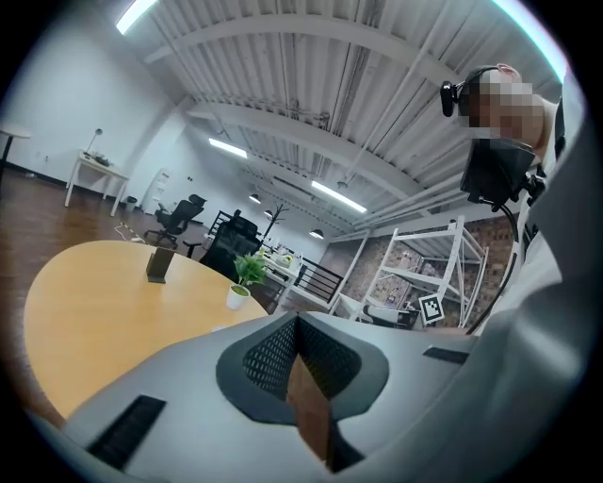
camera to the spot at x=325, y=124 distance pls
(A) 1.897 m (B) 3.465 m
A
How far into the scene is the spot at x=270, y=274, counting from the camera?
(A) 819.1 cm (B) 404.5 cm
B
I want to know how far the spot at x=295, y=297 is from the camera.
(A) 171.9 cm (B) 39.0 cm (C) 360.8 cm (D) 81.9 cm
C
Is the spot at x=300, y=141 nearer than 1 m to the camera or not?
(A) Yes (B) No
B
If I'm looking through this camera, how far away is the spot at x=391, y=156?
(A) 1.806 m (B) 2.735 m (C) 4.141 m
A
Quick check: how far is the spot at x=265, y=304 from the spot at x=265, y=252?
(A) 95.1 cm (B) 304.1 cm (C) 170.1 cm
A
